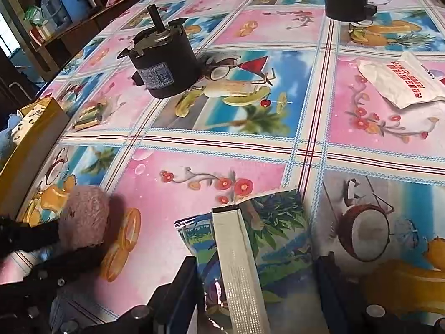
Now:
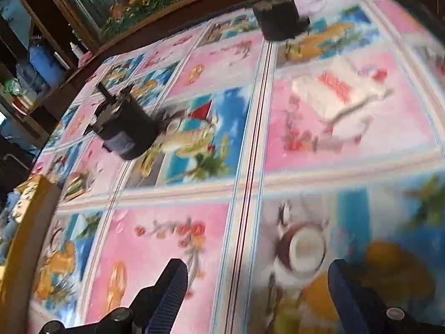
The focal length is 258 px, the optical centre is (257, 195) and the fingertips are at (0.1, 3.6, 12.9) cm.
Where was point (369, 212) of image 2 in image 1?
[432, 209]
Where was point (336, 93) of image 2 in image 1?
[407, 85]
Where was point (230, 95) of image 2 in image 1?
[289, 57]
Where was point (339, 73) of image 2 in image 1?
[409, 67]
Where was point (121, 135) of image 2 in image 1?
[161, 66]
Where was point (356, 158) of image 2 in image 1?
[422, 153]
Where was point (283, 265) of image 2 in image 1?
[343, 245]
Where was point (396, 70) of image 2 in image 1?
out of view
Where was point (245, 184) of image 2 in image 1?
[305, 149]
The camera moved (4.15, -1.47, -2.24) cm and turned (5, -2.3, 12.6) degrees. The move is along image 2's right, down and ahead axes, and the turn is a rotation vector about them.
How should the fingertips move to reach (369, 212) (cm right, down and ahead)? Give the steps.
Match in image 1: (432, 209)
Lens distortion: too large to triangulate
Depth: about 14.4 cm
Right of the camera: about 6.7 cm
Down from the camera: about 1.0 cm
Offset = (right, down, depth) - fingertips = (6.7, 1.0, 14.4) - (0.1, 3.6, 12.9) = (6.6, -2.6, 1.5) cm
Would the fingertips close on that exact spot? no
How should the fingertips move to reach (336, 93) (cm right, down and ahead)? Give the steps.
Match in image 1: (407, 85)
Lens distortion: too large to triangulate
Depth: about 19.2 cm
Right of the camera: about 6.5 cm
Down from the camera: about -8.3 cm
Offset = (right, down, depth) - fingertips = (6.5, -8.3, 19.2) - (0.1, 3.6, 12.9) = (6.4, -11.9, 6.3) cm
Would the fingertips close on that exact spot? no
